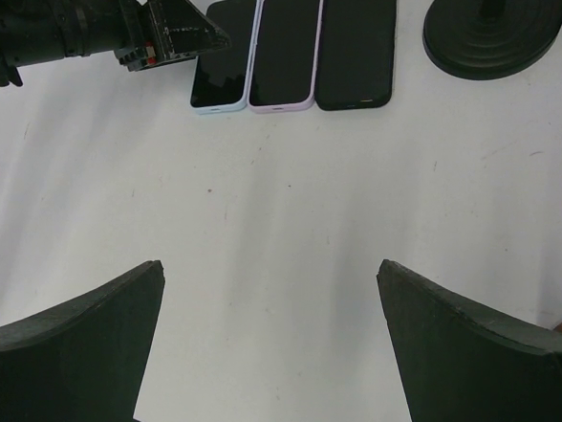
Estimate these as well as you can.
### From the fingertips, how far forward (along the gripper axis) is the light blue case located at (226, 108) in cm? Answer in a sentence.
The fingertips would draw level with the light blue case located at (226, 108) after a forward move of 29.1 cm.

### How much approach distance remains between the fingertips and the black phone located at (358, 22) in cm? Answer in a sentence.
The remaining forward travel before the fingers are even with the black phone located at (358, 22) is 32.4 cm.

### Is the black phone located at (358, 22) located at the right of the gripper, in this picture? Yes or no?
Yes.

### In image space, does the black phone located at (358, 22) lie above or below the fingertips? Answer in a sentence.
The black phone located at (358, 22) appears above the fingertips in the picture.

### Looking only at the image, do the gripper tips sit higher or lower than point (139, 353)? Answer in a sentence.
In the image, the gripper tips appear higher than point (139, 353).

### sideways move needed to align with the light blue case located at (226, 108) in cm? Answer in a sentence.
Taken left-right from the claw, the light blue case located at (226, 108) is located 5.1 cm to the left.

